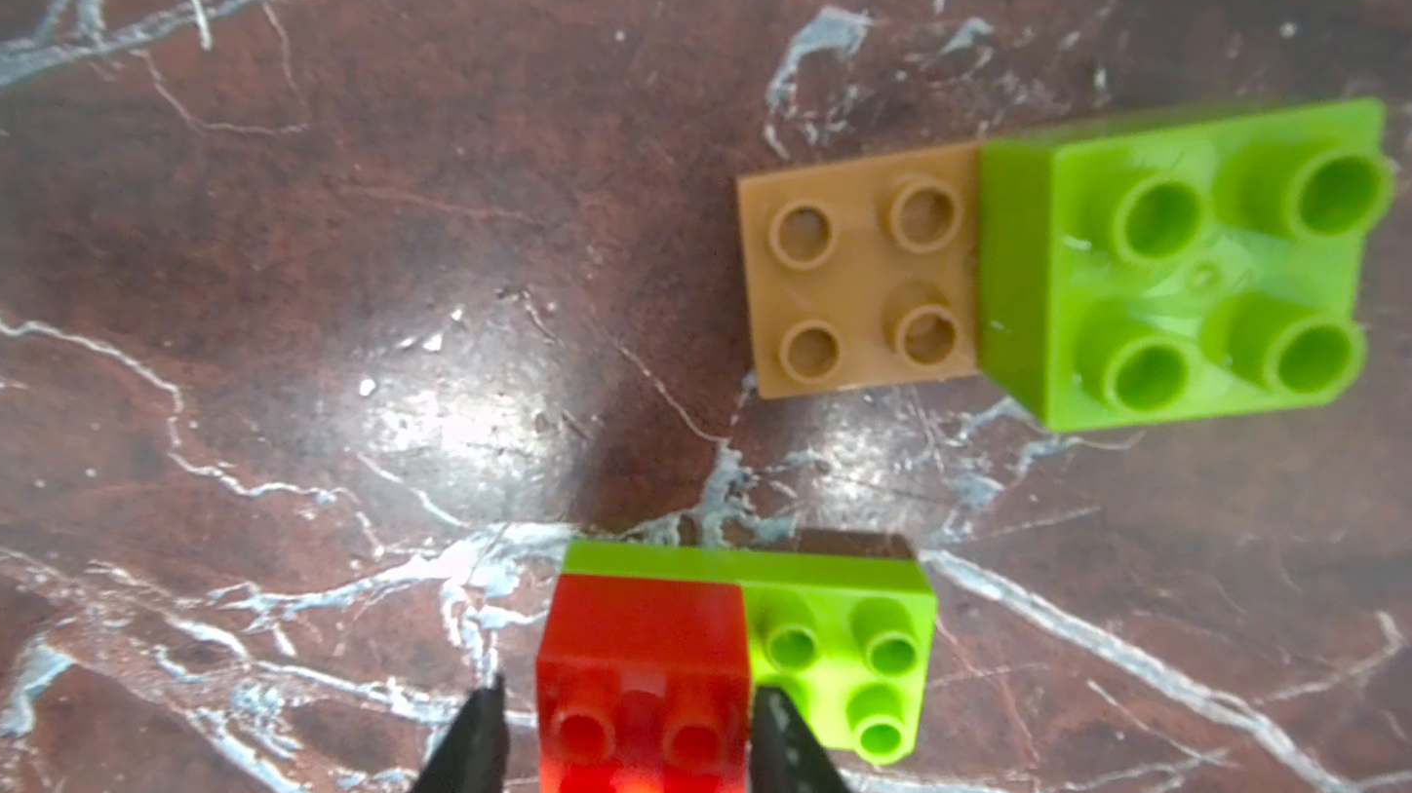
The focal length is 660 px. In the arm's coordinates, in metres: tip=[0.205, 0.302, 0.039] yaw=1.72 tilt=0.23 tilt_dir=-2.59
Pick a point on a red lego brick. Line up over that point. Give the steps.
Red lego brick: pixel (641, 642)
Going straight down, the gripper lands at: (628, 717)
Gap right in the picture ≈ 0.001 m
Gap up in the picture ≈ 0.008 m
Picture right, in the arm's axes = (cos(yaw), sin(yaw)) = (cos(1.72), sin(1.72)) = (-0.149, 0.989)
Picture up, in the arm's axes = (-sin(yaw), cos(yaw)) = (-0.989, -0.149)
Move = gap right · picture right + gap up · picture up = 0.001 · (-0.149, 0.989) + 0.008 · (-0.989, -0.149) = (-0.008, 0.000) m
Goal = tip + move = (0.205, 0.302) + (-0.008, 0.000) = (0.197, 0.302) m
Length of the move = √((-0.008)² + 0.000²) = 0.008 m
Lined up already (within 0.02 m)? 0.008 < 0.02, so yes
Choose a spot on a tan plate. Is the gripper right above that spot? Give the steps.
Tan plate: pixel (857, 280)
Going straight down, the gripper lands at: (628, 717)
Gap right in the picture ≈ 0.031 m
Gap up in the picture ≈ 0.058 m
Picture right, in the arm's axes = (cos(yaw), sin(yaw)) = (cos(1.72), sin(1.72)) = (-0.149, 0.989)
Picture up, in the arm's axes = (-sin(yaw), cos(yaw)) = (-0.989, -0.149)
Move = gap right · picture right + gap up · picture up = 0.031 · (-0.149, 0.989) + 0.058 · (-0.989, -0.149) = (-0.062, 0.022) m
Goal = tip + move = (0.205, 0.302) + (-0.062, 0.022) = (0.143, 0.324) m
Length of the move = √((-0.062)² + 0.022²) = 0.066 m
Lined up (within 0.02 m)? 0.066 ≥ 0.02, so no
